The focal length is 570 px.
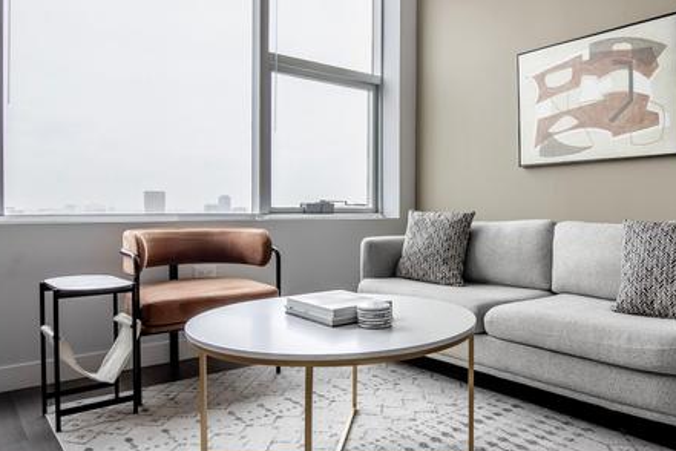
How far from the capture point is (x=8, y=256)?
302cm

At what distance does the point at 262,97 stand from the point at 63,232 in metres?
1.47

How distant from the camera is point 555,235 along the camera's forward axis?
3.01 m

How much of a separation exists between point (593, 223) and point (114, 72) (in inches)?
111

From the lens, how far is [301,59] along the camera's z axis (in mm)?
4153

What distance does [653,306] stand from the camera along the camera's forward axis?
2.17 metres

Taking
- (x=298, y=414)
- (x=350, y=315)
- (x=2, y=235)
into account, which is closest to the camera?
(x=350, y=315)

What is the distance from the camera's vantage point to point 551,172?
3.39m

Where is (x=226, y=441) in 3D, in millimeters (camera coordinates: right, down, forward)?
(-403, 806, 2266)

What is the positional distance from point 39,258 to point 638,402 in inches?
112

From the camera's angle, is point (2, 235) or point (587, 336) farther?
point (2, 235)

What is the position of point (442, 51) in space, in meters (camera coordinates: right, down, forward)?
(0.80, -1.32, 4.19)

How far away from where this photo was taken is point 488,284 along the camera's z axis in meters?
3.26

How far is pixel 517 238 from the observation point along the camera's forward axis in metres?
3.16

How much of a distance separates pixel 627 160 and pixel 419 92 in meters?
1.88

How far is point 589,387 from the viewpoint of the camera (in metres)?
2.13

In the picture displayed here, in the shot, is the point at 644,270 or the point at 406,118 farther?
the point at 406,118

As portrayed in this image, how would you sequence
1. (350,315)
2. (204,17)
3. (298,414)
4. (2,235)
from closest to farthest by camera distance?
(350,315), (298,414), (2,235), (204,17)

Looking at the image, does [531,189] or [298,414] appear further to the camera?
[531,189]

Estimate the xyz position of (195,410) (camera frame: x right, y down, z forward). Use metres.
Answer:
(-0.60, 0.79, 2.62)

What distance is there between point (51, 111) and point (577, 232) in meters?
2.86

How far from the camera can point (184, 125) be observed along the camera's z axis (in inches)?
146

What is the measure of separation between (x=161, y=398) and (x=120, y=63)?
74.7 inches
